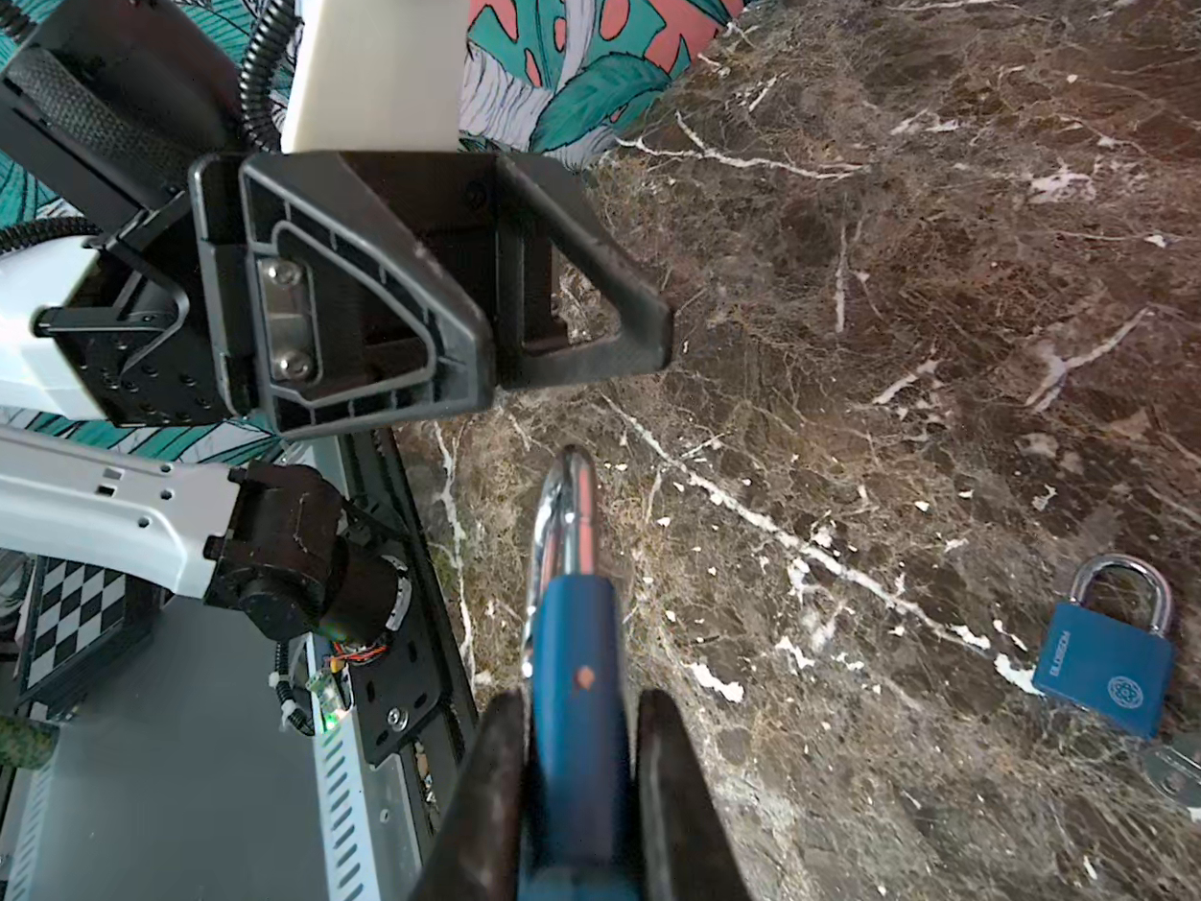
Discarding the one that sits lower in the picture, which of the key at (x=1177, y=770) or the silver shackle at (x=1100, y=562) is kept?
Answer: the silver shackle
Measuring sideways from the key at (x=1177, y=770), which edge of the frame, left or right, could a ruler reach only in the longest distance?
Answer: left
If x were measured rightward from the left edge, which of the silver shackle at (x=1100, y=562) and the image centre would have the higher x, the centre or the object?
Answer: the object
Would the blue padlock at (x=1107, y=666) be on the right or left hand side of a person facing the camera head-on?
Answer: left
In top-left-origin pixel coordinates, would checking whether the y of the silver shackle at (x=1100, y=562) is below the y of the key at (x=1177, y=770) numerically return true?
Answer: yes
